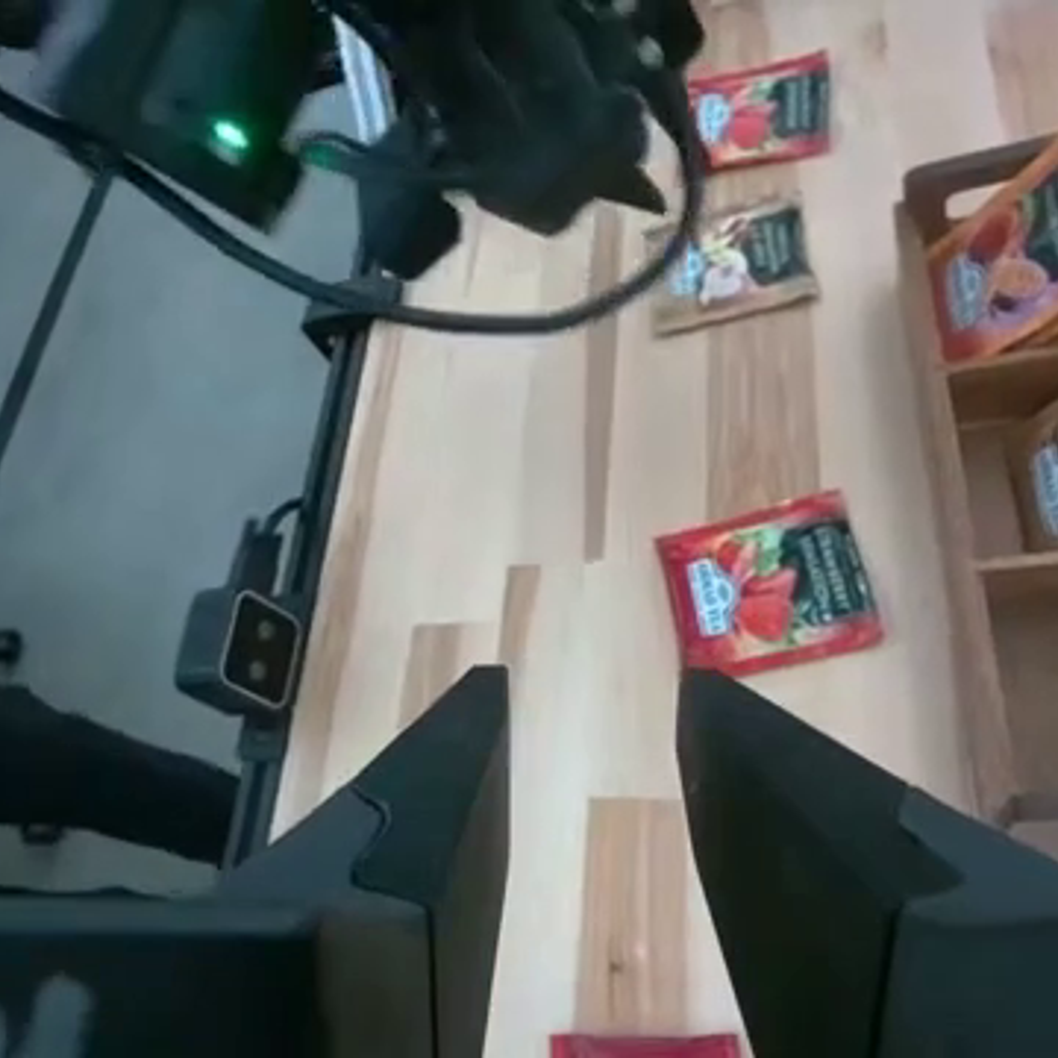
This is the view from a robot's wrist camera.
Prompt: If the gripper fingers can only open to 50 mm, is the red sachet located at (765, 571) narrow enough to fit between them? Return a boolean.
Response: false

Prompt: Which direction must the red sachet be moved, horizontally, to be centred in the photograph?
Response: left

